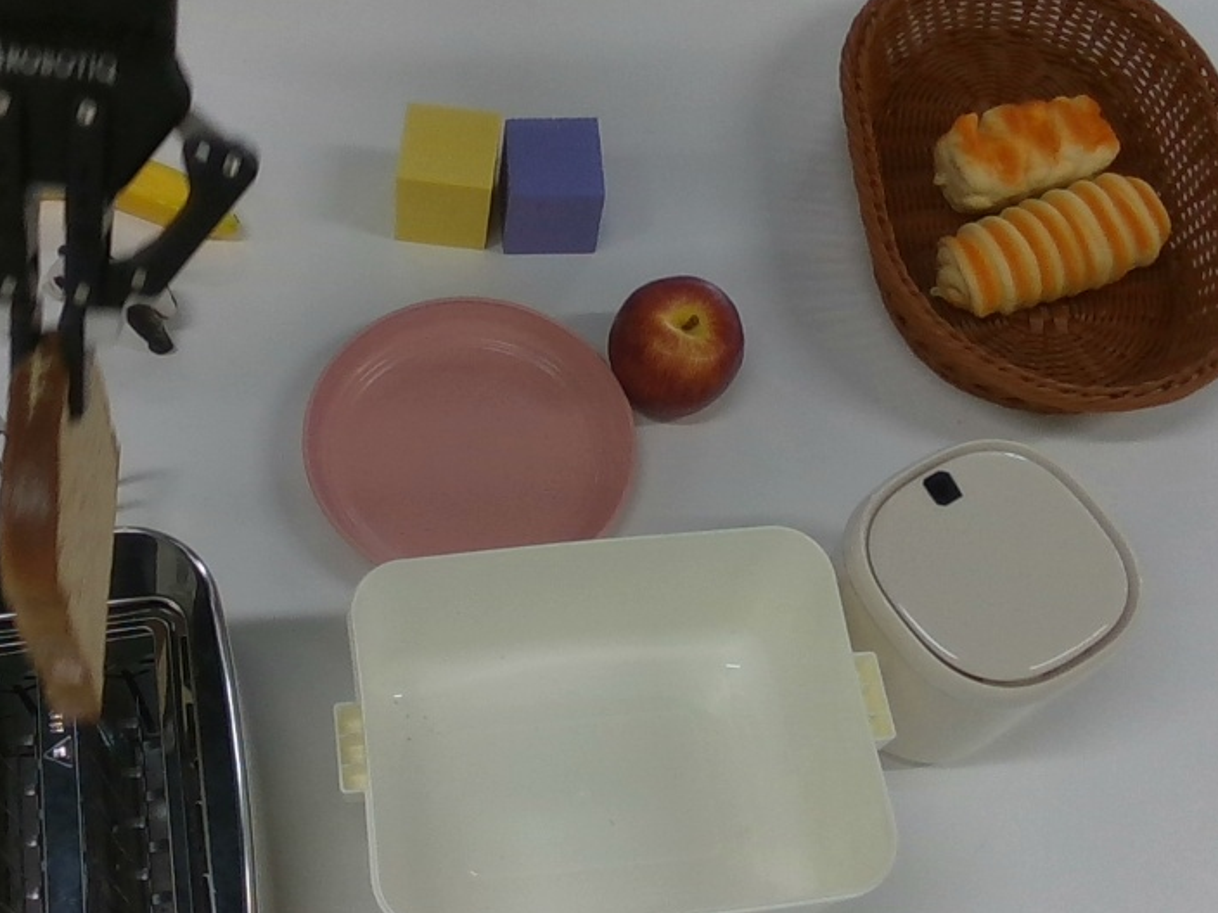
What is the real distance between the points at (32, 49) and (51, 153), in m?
0.030
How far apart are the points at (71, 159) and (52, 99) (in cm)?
1.9
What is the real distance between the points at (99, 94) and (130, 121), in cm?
1.2
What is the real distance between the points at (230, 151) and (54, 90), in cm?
5.5
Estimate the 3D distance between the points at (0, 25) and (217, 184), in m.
0.077
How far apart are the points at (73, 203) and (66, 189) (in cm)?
0.5
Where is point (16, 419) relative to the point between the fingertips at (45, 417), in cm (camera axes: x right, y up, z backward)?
-0.7, -0.1, 1.1
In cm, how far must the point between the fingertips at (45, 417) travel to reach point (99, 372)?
2.5
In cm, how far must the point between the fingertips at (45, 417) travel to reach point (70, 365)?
2.5
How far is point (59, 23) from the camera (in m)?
0.438
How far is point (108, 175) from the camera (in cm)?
47.5
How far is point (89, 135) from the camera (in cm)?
46.3
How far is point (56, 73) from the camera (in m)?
0.464
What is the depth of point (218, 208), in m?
0.480
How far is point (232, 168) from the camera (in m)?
0.475
